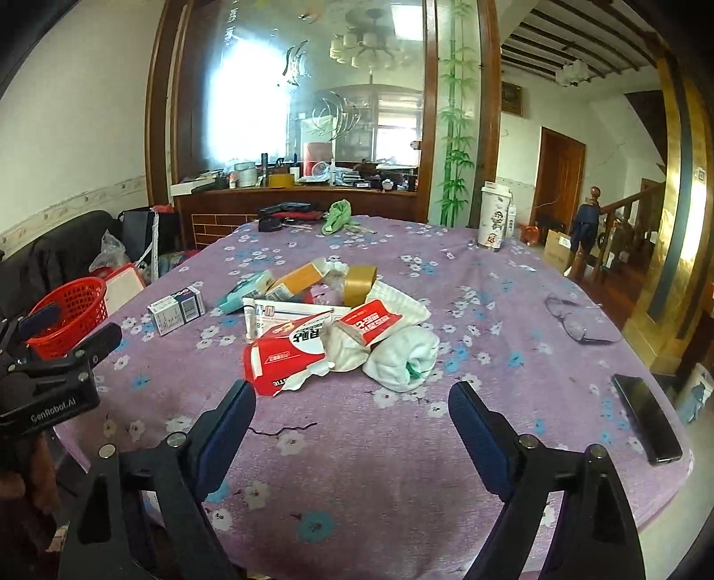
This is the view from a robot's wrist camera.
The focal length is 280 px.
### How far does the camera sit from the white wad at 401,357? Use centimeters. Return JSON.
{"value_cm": 23}

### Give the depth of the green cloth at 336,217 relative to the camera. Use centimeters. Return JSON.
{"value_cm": 72}

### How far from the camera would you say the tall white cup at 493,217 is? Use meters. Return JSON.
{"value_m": 0.63}

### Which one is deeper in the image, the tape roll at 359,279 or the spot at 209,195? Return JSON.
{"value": "spot at 209,195"}

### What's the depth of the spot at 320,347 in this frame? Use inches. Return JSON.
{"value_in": 9}

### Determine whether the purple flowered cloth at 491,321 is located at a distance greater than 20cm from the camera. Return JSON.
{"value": true}

